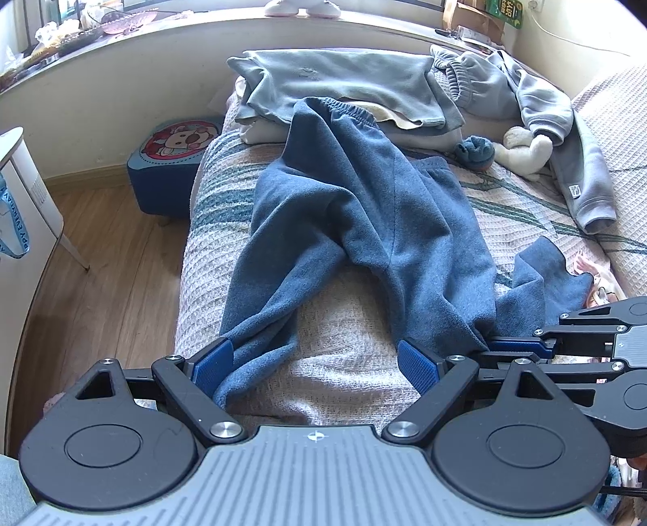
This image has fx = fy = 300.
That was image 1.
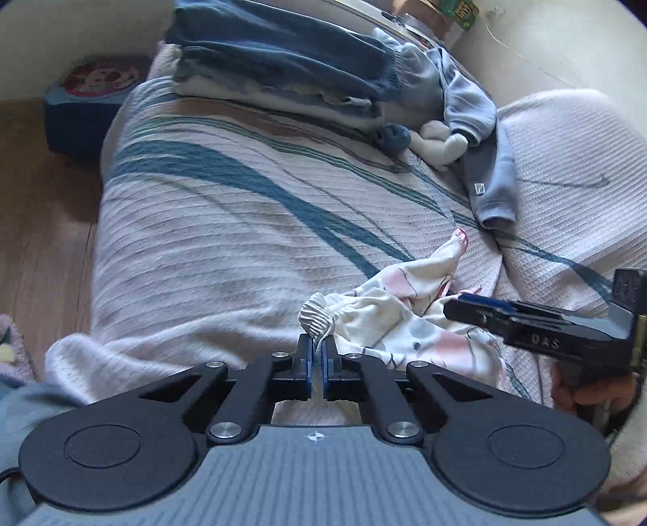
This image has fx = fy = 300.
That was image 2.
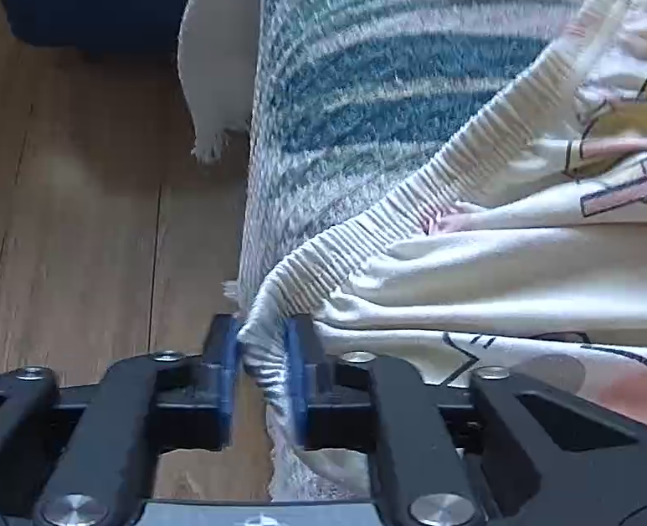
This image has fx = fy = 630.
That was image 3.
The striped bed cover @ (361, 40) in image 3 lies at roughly 8.3 inches from the camera.
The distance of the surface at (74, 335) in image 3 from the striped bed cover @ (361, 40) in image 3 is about 17.1 inches.
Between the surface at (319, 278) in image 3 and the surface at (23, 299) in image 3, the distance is 18.9 inches.
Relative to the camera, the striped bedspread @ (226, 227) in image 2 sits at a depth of 9.3 inches.
